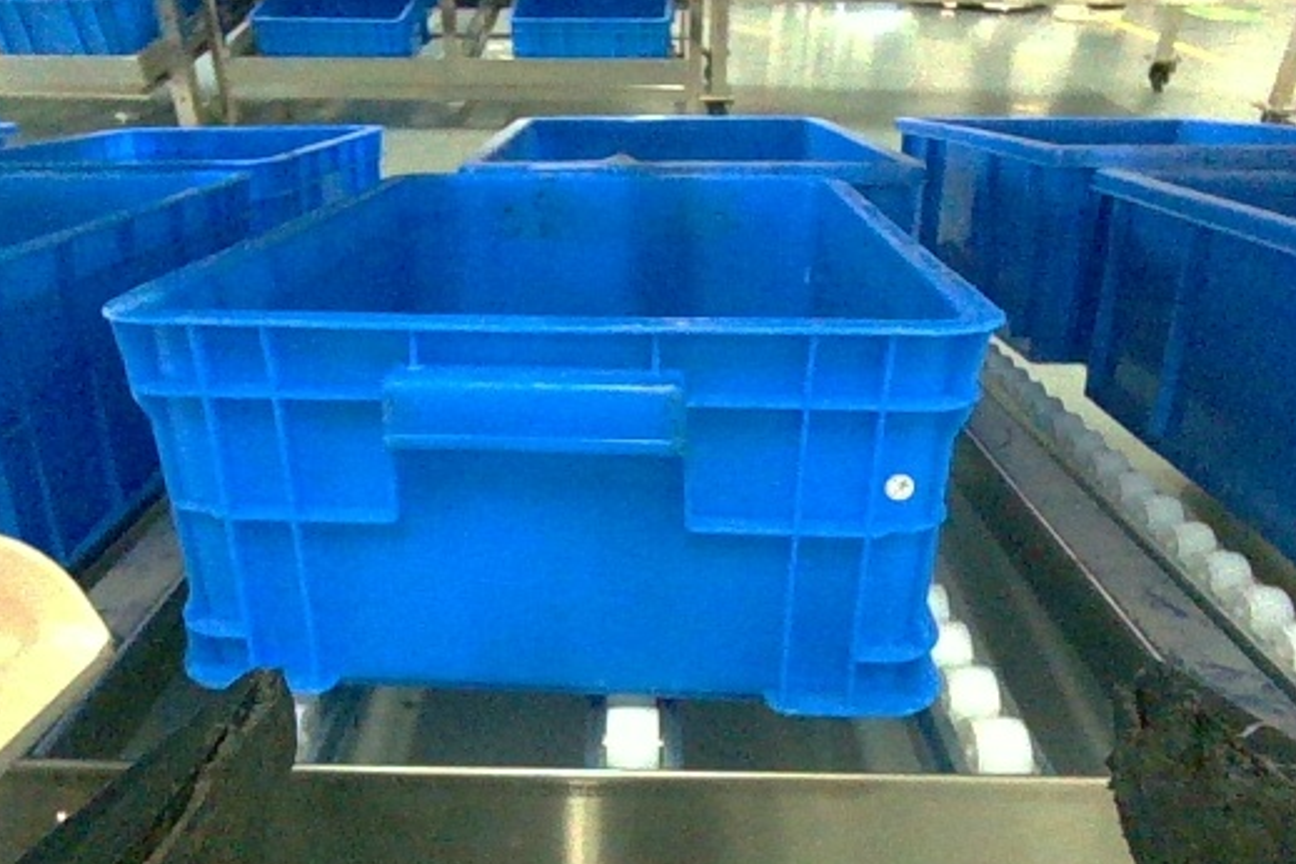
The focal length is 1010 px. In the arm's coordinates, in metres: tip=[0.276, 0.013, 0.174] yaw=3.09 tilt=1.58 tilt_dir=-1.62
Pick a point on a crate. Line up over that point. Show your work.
Crate: pixel (558, 435)
Going straight down, the gripper lands: below the picture
Gap right in the picture ≈ -0.027 m
Gap up in the picture ≈ 0.226 m
Picture right, in the arm's axes = (cos(yaw), sin(yaw)) = (cos(3.09), sin(3.09)) = (-0.999, 0.052)
Picture up, in the arm's axes = (-sin(yaw), cos(yaw)) = (-0.052, -0.999)
Move = gap right · picture right + gap up · picture up = -0.027 · (-0.999, 0.052) + 0.226 · (-0.052, -0.999) = (0.015, -0.227) m
New position = tip + move = (0.276, 0.013) + (0.015, -0.227) = (0.291, -0.214) m
Distance to move = √(0.015² + (-0.227)²) = 0.227 m
Lined up to begin with (within 0.02 m)? 0.227 ≥ 0.02, so no
